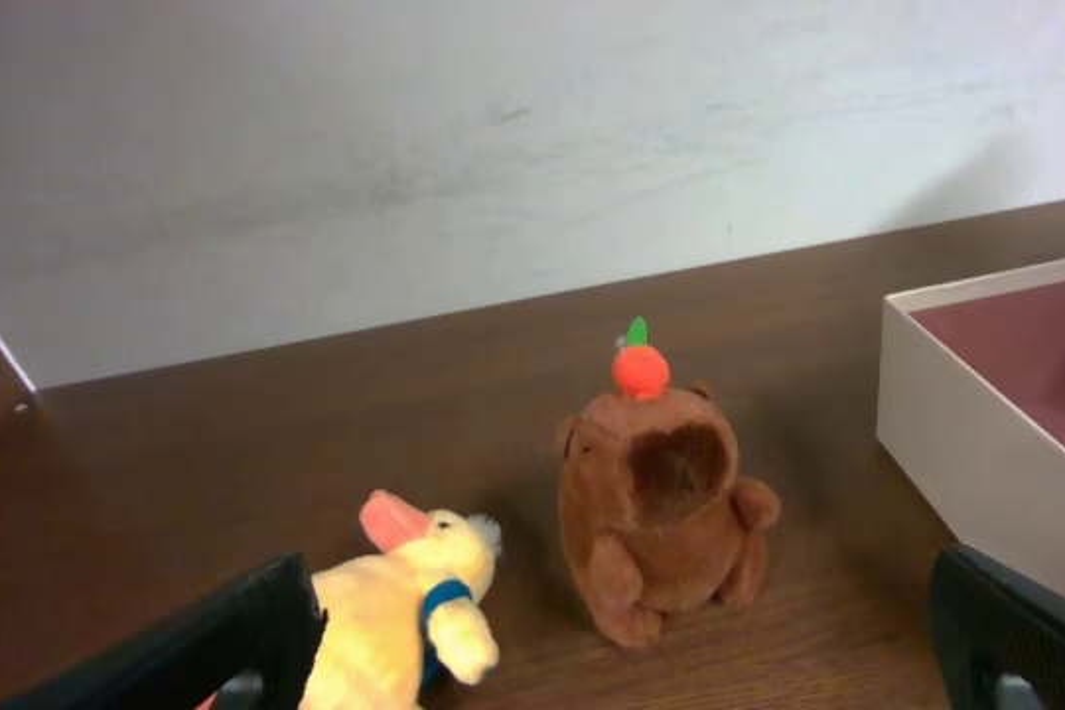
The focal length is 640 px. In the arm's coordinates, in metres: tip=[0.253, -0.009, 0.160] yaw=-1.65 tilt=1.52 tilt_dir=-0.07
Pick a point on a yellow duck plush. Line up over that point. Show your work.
Yellow duck plush: pixel (411, 590)
Where the gripper would land: below the picture
Error right in the picture ≈ -0.111 m
Error up in the picture ≈ 0.117 m
Picture right, in the arm's axes = (cos(yaw), sin(yaw)) = (cos(-1.65), sin(-1.65)) = (-0.079, -0.997)
Picture up, in the arm's axes = (-sin(yaw), cos(yaw)) = (0.997, -0.079)
Move = error right * picture right + error up * picture up = -0.111 * (-0.079, -0.997) + 0.117 * (0.997, -0.079) = (0.125, 0.101) m
New position = tip + move = (0.253, -0.009) + (0.125, 0.101) = (0.378, 0.092) m
Length of the move = sqrt(0.125^2 + 0.101^2) = 0.161 m
Lined up before moving (within 0.02 m)? 0.161 >= 0.02, so no
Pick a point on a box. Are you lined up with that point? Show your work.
Box: pixel (996, 434)
Where the gripper would land: below the picture
Error right in the picture ≈ 0.137 m
Error up in the picture ≈ 0.145 m
Picture right, in the arm's axes = (cos(yaw), sin(yaw)) = (cos(-1.65), sin(-1.65)) = (-0.079, -0.997)
Picture up, in the arm's axes = (-sin(yaw), cos(yaw)) = (0.997, -0.079)
Move = error right * picture right + error up * picture up = 0.137 * (-0.079, -0.997) + 0.145 * (0.997, -0.079) = (0.134, -0.148) m
New position = tip + move = (0.253, -0.009) + (0.134, -0.148) = (0.387, -0.157) m
Length of the move = sqrt(0.134^2 + (-0.148)^2) = 0.200 m
Lined up (within 0.02 m)? 0.200 >= 0.02, so no
